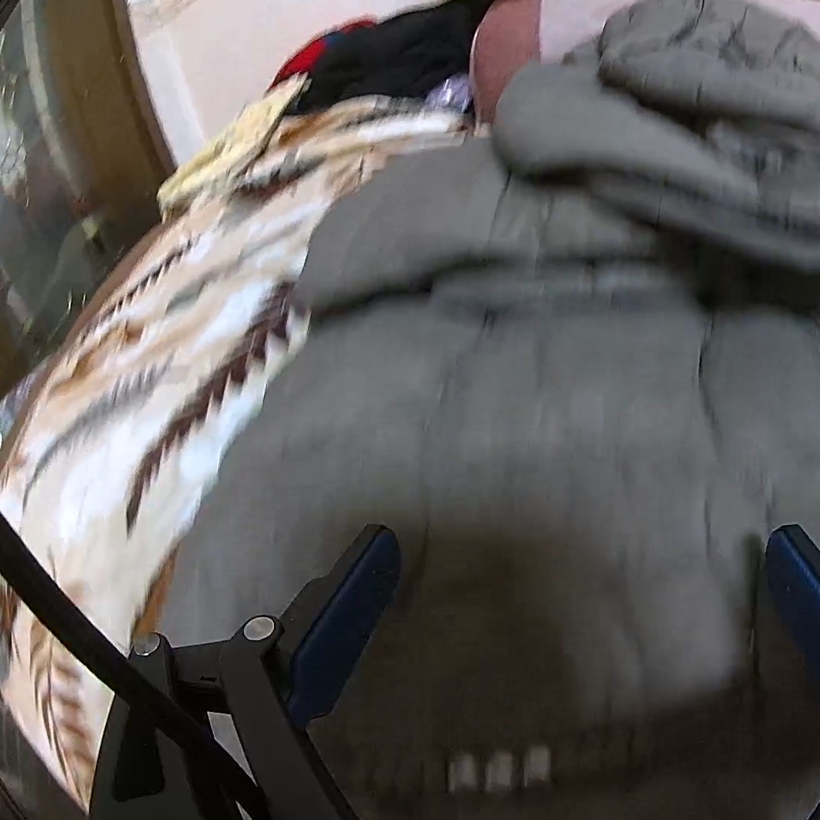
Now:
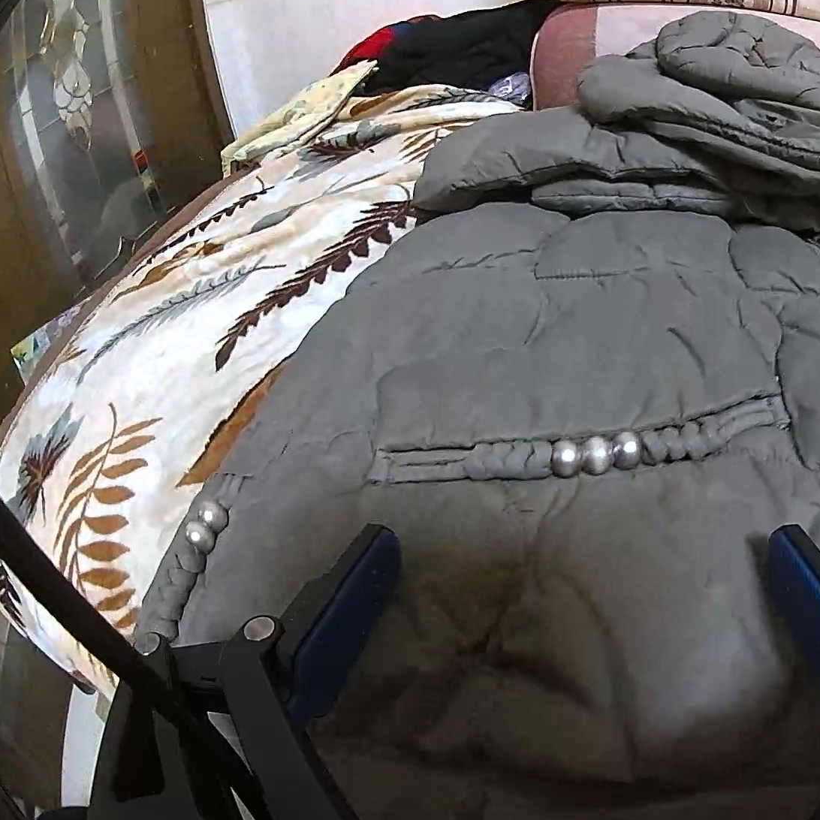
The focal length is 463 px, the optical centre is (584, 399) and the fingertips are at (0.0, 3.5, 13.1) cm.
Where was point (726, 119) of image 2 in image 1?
[693, 172]
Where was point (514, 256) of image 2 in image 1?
[407, 396]
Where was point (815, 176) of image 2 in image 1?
out of view
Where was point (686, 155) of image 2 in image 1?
[637, 223]
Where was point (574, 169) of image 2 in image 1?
[479, 260]
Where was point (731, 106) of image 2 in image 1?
[702, 140]
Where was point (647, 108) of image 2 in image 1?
[578, 157]
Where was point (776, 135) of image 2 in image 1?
[768, 195]
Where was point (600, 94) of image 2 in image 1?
[517, 134]
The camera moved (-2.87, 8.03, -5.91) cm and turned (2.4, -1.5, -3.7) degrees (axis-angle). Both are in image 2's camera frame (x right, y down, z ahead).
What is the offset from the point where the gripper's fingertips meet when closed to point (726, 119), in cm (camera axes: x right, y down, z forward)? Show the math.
In image 1: (693, 172)
Lens distortion: too large to triangulate
Depth by eye ~ 21.4 cm
Right of the camera ~ 7.9 cm
Down from the camera ~ -15.6 cm
From the fingertips = (right, down, depth) - fingertips = (7.9, -15.6, 21.4) - (0.0, 3.5, 13.1) = (7.9, -19.1, 8.3) cm
Between the fingers? no
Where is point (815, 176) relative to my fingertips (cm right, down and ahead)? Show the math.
In image 1: out of view, so can't triangulate
Depth by eye ~ 21.3 cm
Right of the camera ~ 12.9 cm
Down from the camera ~ -12.4 cm
From the fingertips = (right, down, depth) - fingertips = (12.9, -12.4, 21.3) - (0.0, 3.5, 13.1) = (12.9, -15.9, 8.2) cm
Between the fingers? no
